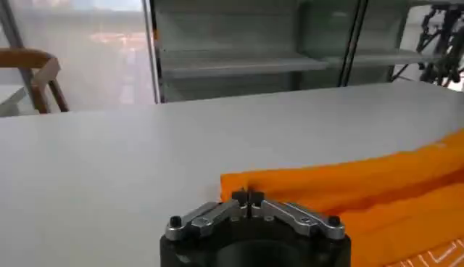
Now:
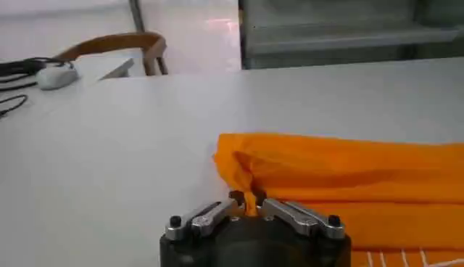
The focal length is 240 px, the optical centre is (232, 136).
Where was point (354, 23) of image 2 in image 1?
[254, 51]
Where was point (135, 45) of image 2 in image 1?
[11, 65]
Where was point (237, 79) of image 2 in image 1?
[174, 112]
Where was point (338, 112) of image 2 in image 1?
[282, 142]
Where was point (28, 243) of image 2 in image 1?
out of view
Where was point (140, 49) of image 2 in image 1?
[17, 70]
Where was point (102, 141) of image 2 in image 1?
[27, 211]
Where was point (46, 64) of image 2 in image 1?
out of view
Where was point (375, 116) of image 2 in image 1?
[310, 143]
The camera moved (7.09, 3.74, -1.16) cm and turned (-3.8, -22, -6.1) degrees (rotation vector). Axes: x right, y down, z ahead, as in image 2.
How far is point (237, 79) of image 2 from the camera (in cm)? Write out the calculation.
In image 1: (174, 112)
Lens distortion: small
Without the rotation = (174, 112) rotated by (3.8, 22, 6.1) degrees = (271, 95)
Parallax in x = 271 - 237 = 34 px
Pixels from centre = 271 - 232 = 39 px
Depth = (focal length * move right - pixels from centre * move ahead) / parallax = (240 * 7.09 - 39 * (-1.16)) / 34 = (1701.6 - (-45.24)) / 34 = 1746.84 / 34 = 51.4 cm
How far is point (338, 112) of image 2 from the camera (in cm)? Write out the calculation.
In image 1: (282, 142)
Lens distortion: small
Without the rotation = (282, 142) rotated by (3.8, 22, 6.1) degrees = (392, 137)
Parallax in x = 392 - 338 = 54 px
Pixels from centre = 392 - 232 = 160 px
Depth = (focal length * move right - pixels from centre * move ahead) / parallax = (240 * 7.09 - 160 * (-1.16)) / 54 = (1701.6 - (-185.6)) / 54 = 1887.2 / 54 = 34.9 cm
